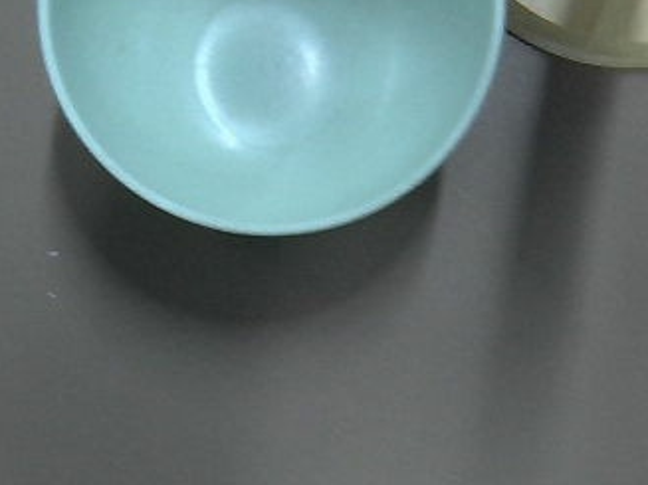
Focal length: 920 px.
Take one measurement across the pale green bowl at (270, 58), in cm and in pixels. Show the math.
Actual size ≈ 12.9 cm
Edges: (44, 68), (496, 68)
Size in the image = 496 - 44 = 452 px
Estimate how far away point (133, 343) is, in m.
0.32
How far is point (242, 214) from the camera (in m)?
0.27
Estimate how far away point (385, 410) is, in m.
0.32
